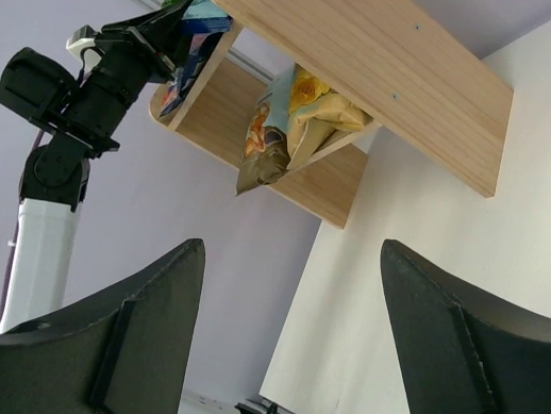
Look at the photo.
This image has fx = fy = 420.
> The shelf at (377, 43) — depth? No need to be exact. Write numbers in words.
Five hundred thirty millimetres
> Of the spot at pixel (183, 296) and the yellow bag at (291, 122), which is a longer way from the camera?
The yellow bag at (291, 122)
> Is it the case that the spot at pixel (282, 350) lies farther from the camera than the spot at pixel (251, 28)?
Yes
